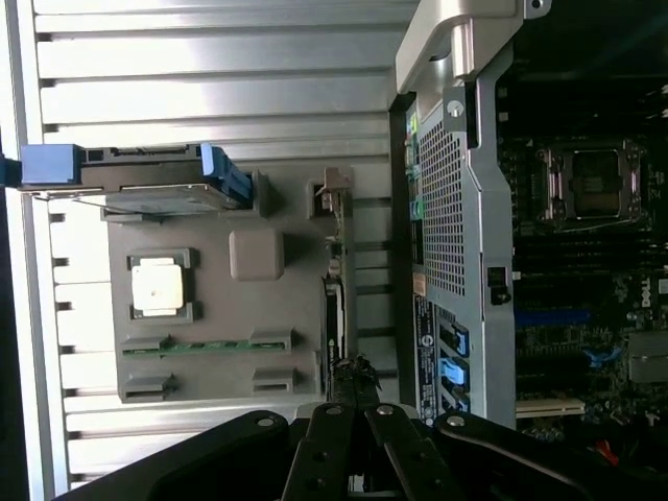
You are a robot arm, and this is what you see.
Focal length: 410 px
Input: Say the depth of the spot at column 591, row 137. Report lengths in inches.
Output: Roughly 14.2 inches
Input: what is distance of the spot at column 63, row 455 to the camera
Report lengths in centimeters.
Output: Roughly 37.8 centimeters
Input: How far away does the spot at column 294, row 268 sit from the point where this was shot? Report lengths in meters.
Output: Roughly 0.371 meters
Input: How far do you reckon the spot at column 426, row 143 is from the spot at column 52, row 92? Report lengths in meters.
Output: Roughly 0.333 meters
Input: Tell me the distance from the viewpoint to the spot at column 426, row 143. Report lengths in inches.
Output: Roughly 11.9 inches
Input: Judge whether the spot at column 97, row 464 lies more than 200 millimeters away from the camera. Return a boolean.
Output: True
